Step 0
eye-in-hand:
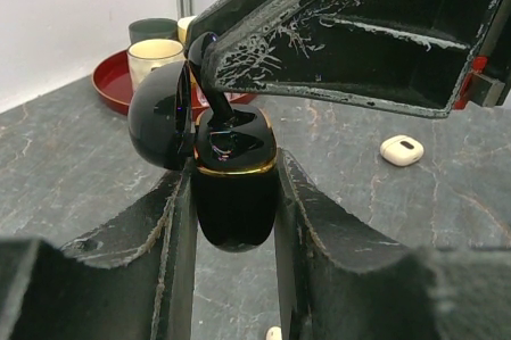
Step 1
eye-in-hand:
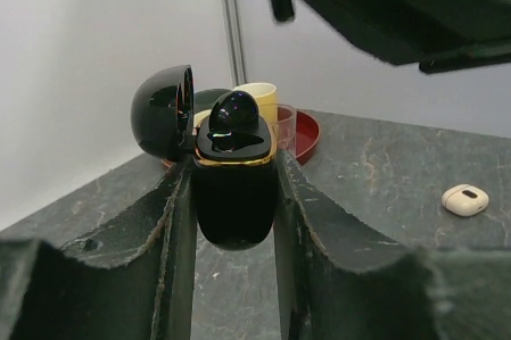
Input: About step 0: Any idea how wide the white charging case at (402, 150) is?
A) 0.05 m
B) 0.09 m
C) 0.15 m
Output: A
